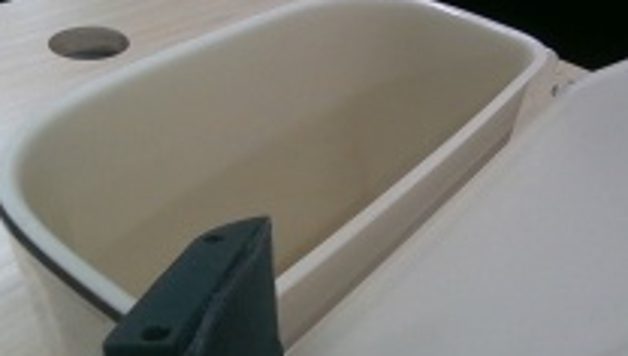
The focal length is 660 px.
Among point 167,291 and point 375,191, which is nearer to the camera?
point 167,291

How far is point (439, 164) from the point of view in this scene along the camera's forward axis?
148mm

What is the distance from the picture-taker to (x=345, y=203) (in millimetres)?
255

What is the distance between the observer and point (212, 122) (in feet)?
0.635

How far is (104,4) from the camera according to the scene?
0.522 metres

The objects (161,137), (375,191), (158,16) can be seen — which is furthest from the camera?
(158,16)

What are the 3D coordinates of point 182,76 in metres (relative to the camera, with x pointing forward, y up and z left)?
(0.181, 0.026, 0.034)

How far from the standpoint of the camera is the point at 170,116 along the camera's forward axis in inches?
7.14

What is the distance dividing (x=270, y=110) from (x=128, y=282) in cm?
6.8

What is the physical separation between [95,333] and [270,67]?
0.108 meters

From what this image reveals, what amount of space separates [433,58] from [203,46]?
0.081 m

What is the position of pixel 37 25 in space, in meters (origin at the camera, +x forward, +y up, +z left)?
(0.486, 0.103, 0.186)

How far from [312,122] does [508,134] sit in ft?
0.228

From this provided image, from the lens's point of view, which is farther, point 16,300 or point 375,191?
point 16,300

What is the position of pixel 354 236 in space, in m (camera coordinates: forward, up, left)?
(0.114, -0.010, -0.007)

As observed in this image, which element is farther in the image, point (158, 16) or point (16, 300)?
point (158, 16)

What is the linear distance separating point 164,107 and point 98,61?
0.298 metres

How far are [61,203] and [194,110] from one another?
0.160ft

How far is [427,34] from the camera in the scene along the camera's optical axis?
223 millimetres

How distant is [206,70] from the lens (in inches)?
7.39

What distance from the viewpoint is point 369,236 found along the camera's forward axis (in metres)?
0.122

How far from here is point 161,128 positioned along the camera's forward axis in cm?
18.0

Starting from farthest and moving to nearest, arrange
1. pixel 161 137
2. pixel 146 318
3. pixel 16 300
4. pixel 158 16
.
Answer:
1. pixel 158 16
2. pixel 16 300
3. pixel 161 137
4. pixel 146 318
